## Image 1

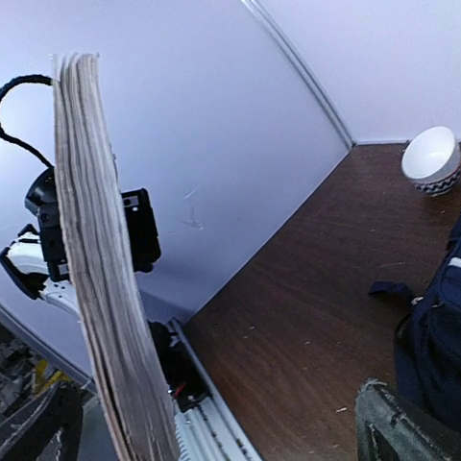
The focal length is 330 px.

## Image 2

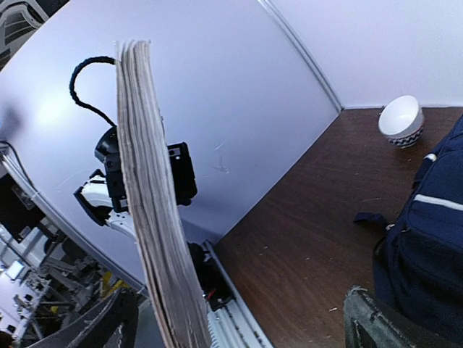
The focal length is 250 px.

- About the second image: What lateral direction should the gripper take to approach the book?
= left
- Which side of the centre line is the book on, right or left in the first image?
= left
